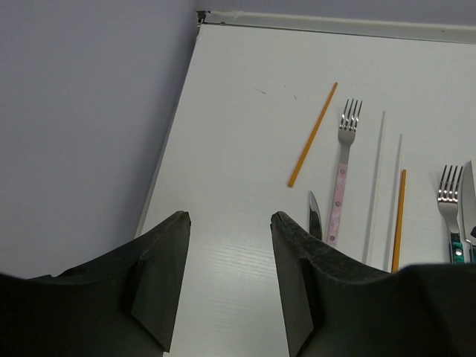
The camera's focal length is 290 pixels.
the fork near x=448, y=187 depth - 15.0 inches
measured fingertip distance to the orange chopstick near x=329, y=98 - 14.1 inches
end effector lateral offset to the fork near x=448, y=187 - 11.1 inches right
